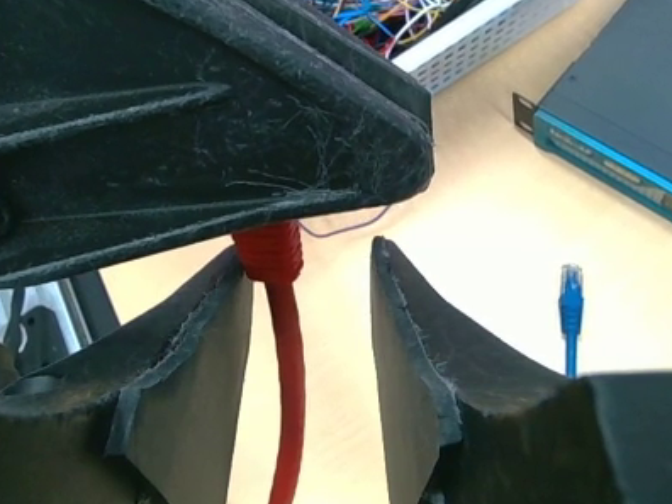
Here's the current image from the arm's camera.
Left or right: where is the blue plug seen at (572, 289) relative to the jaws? My answer: right.
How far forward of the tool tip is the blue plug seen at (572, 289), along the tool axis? The blue plug seen at (572, 289): 12.3cm.
